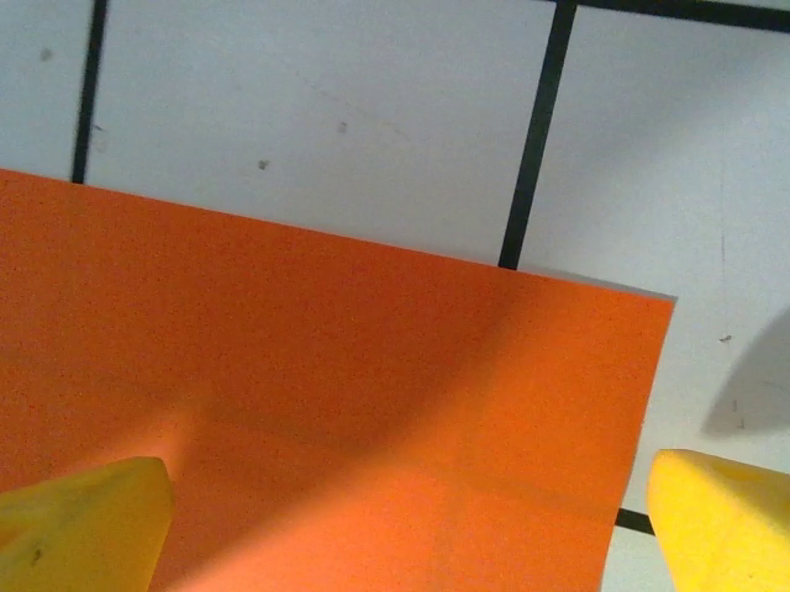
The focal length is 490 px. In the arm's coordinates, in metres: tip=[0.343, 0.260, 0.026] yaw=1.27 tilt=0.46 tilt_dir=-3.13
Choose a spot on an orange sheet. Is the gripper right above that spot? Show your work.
Orange sheet: at (372, 416)
Where the gripper would land: (413, 458)
Gap right in the picture ≈ -0.009 m
Gap up in the picture ≈ 0.009 m
Picture right, in the arm's axes = (cos(yaw), sin(yaw)) = (cos(1.27), sin(1.27)) = (0.296, 0.955)
Picture up, in the arm's axes = (-sin(yaw), cos(yaw)) = (-0.955, 0.296)
Move = gap right * picture right + gap up * picture up = -0.009 * (0.296, 0.955) + 0.009 * (-0.955, 0.296) = (-0.011, -0.006) m
Target = tip + move = (0.343, 0.260) + (-0.011, -0.006) = (0.332, 0.254) m
Length of the move = sqrt((-0.011)^2 + (-0.006)^2) = 0.013 m
Lined up (within 0.02 m)? 0.013 < 0.02, so yes
